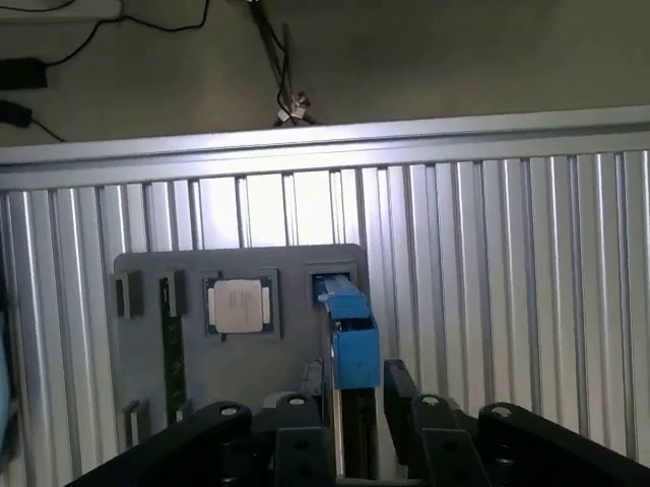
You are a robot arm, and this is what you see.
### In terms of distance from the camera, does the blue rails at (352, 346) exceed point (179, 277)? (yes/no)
no

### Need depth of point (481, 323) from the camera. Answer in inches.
approx. 13.2 inches

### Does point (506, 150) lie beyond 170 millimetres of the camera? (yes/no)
yes

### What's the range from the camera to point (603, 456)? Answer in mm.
approx. 83 millimetres

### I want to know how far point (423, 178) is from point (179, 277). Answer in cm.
approx. 21.3 centimetres

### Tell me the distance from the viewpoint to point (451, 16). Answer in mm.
approx. 1132 millimetres

